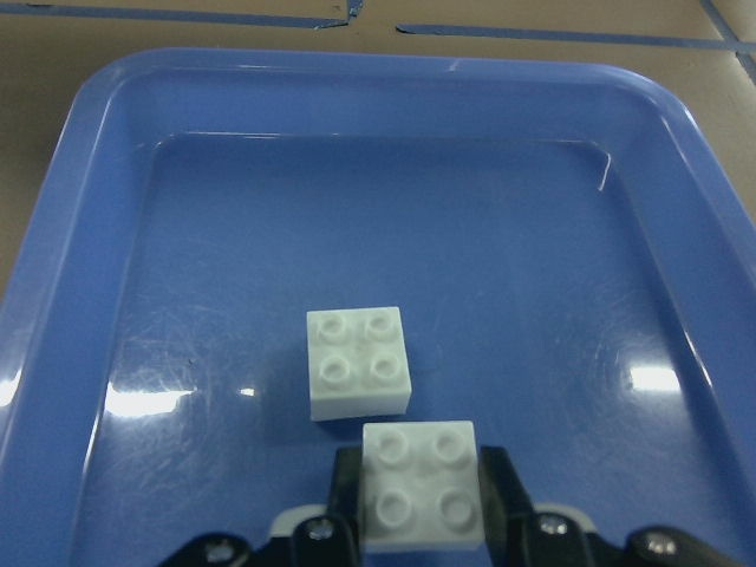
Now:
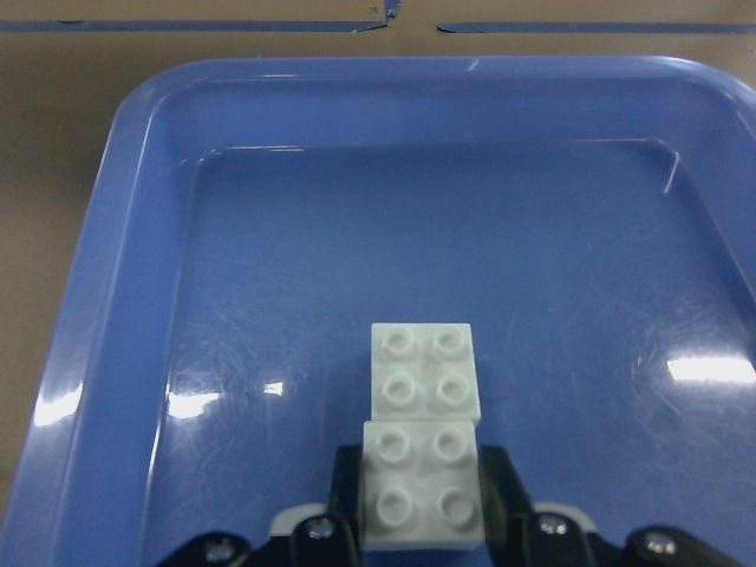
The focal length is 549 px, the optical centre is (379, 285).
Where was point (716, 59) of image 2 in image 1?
[656, 69]
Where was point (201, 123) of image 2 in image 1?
[160, 108]
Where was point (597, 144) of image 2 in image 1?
[537, 144]
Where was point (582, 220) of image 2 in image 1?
[517, 213]
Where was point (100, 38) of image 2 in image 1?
[67, 23]
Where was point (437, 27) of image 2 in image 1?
[396, 28]
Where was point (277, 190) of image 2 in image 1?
[231, 175]
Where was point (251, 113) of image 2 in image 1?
[209, 101]
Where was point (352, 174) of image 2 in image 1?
[304, 162]
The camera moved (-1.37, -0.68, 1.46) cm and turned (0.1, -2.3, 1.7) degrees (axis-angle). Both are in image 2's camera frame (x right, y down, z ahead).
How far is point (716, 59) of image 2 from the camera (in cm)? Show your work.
In image 1: (656, 69)
Lens distortion: small
Corrected for the turn = (656, 69) rotated by (-0.1, 2.3, -1.7) degrees = (677, 57)
Parallax in x = 677 − 716 = -39 px
Pixels from centre = 677 − 379 = 298 px
Depth = (focal length × move right − pixels from centre × move ahead) / parallax = (549 × (-1.37) − 298 × 1.46) / (-39) = (-752.13 − 435.08) / (-39) = -1187.21 / (-39) = 30.4 cm
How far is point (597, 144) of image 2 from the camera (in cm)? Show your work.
In image 1: (537, 144)
Lens distortion: small
Corrected for the turn = (537, 144) rotated by (-0.1, 2.3, -1.7) degrees = (557, 138)
Parallax in x = 557 − 597 = -40 px
Pixels from centre = 557 − 379 = 178 px
Depth = (focal length × move right − pixels from centre × move ahead) / parallax = (549 × (-1.37) − 178 × 1.46) / (-40) = (-752.13 − 259.88) / (-40) = -1012.01 / (-40) = 25.3 cm
